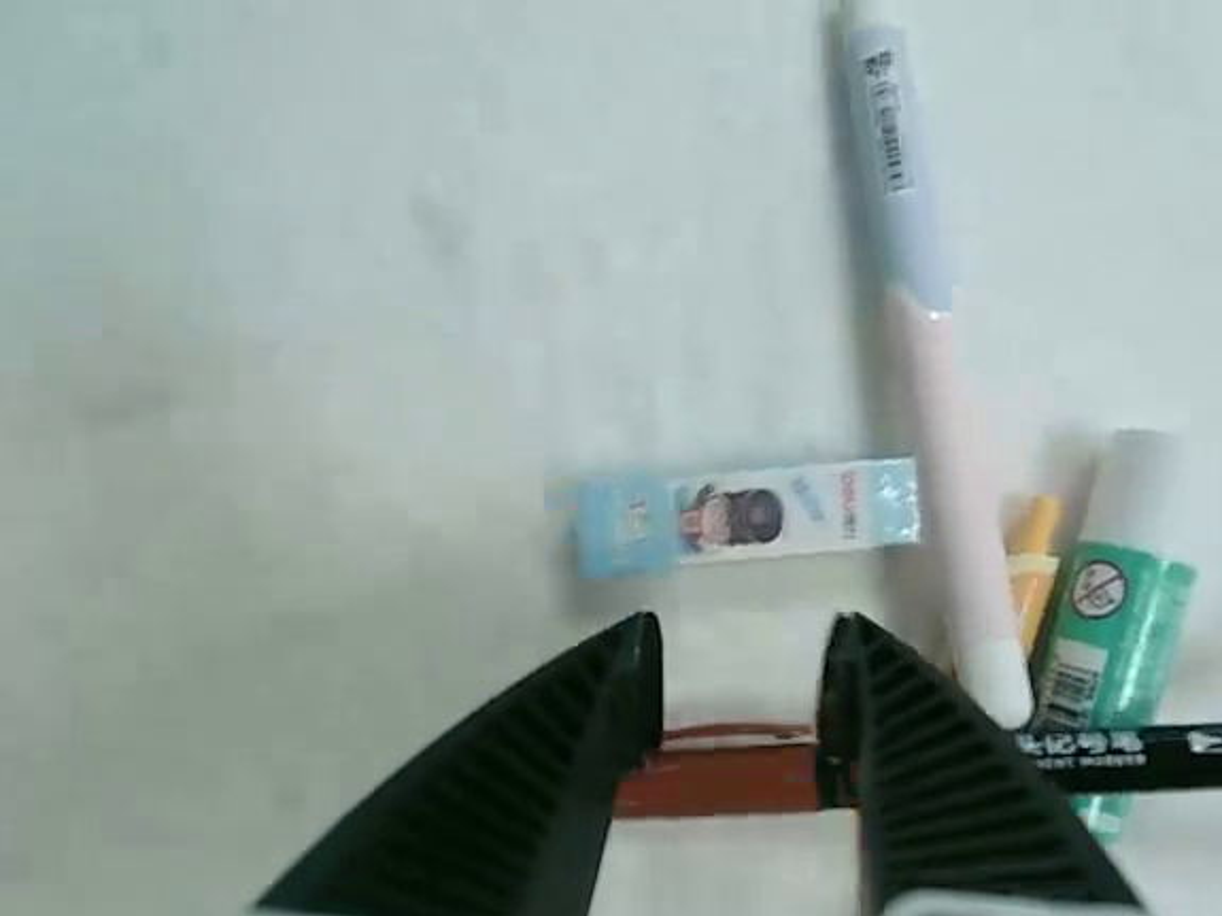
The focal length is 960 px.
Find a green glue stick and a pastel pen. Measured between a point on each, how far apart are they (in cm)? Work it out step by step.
Green glue stick: at (1127, 585), depth ≈ 16.8 cm
Pastel pen: at (961, 530), depth ≈ 16.9 cm
Offset across the image ≈ 3.0 cm
Depth offset = 16.9 − 16.8 = 0.1 cm
Straight-line distance = √(offset across the image² + depth offset²) = √(3.0² + 0.1²) = 3.0 cm
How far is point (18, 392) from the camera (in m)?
0.186
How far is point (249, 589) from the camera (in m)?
0.185
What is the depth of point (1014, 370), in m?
0.187
